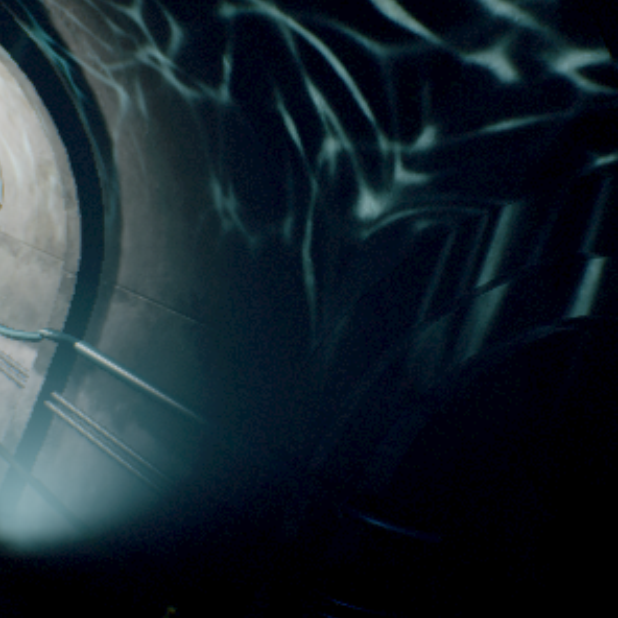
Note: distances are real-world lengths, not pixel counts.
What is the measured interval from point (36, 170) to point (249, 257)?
323cm

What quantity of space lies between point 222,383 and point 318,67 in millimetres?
2379

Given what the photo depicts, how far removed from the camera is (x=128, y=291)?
5688 millimetres

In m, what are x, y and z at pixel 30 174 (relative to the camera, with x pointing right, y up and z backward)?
(-2.78, 1.35, -6.76)

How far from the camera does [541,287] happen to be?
3.62 meters

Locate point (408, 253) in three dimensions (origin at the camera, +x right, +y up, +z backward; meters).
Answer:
(0.60, 0.33, -3.99)

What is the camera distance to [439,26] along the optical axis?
8.50 ft

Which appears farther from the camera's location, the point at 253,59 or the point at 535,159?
the point at 253,59

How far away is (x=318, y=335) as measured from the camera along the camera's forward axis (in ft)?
13.8

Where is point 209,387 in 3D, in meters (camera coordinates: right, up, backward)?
(-0.71, -0.56, -4.85)

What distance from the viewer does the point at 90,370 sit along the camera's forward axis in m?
5.86

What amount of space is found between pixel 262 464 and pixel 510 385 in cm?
159

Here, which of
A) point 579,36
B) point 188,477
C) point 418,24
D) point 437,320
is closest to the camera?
point 579,36

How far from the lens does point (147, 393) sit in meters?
5.06

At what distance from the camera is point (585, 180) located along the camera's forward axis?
3.46 meters

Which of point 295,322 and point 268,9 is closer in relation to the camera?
point 268,9

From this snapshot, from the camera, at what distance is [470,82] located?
109 inches

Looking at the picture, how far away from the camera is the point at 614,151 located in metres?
3.16

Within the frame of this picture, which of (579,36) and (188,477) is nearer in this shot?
(579,36)

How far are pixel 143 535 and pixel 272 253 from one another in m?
2.30

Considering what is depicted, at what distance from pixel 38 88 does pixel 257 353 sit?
2.72 meters

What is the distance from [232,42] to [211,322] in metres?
2.07

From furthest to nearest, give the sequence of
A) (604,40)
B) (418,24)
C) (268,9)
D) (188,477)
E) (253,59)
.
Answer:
1. (188,477)
2. (253,59)
3. (268,9)
4. (418,24)
5. (604,40)
